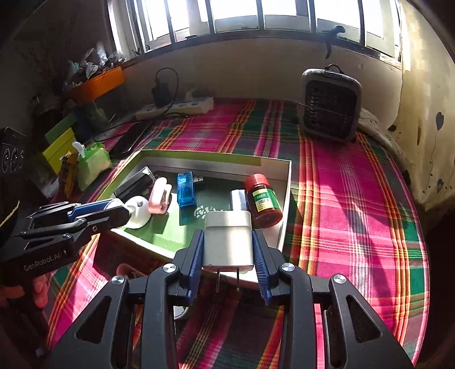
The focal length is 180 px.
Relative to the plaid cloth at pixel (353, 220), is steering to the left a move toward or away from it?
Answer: Away from
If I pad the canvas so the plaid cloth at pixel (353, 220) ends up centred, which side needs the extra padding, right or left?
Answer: Right
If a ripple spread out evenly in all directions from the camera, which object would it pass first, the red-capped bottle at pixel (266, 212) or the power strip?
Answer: The red-capped bottle
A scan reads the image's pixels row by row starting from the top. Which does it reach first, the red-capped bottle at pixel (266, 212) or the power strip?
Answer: The power strip
